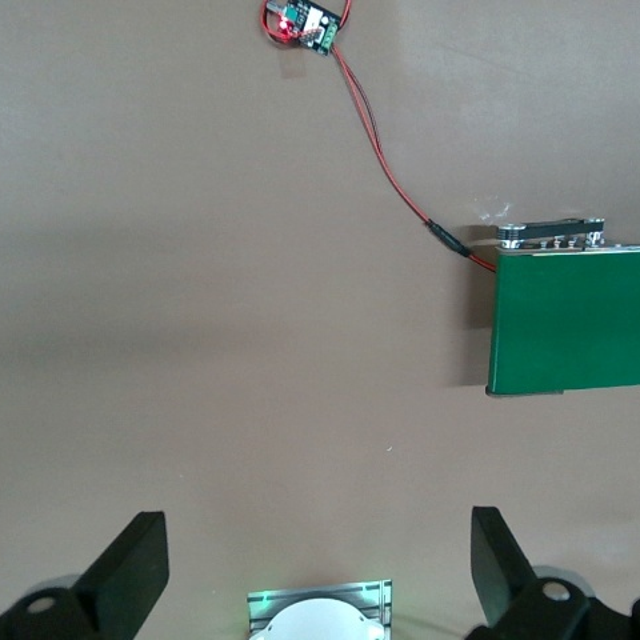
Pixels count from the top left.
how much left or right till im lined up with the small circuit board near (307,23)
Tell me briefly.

From here, 1.3 in left.

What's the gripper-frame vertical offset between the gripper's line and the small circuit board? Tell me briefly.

Just 12.1 in up.

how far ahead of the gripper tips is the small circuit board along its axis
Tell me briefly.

Close to 12.8 in.

